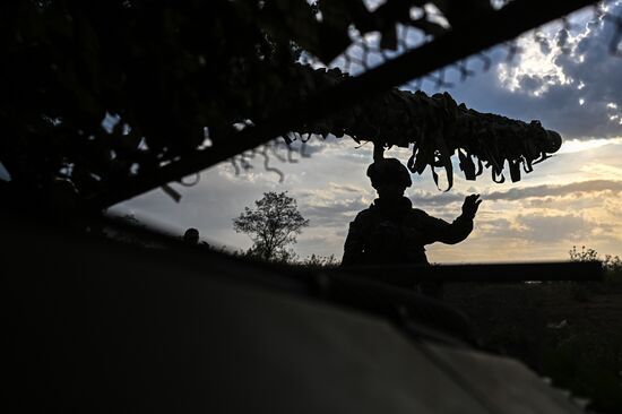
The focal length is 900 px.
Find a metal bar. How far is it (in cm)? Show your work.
Position in the image: (478, 273)
Opposite edges: (329, 270), (601, 270)
Size in pixels = 601 − 329 = 272 px
Real size ≈ 110.4 cm
Distance = focal length × real size / size in pixels = 900 × 110.4 / 272 = 365.3 cm
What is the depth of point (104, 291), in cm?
232.6
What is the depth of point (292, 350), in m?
2.34
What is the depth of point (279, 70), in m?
2.67
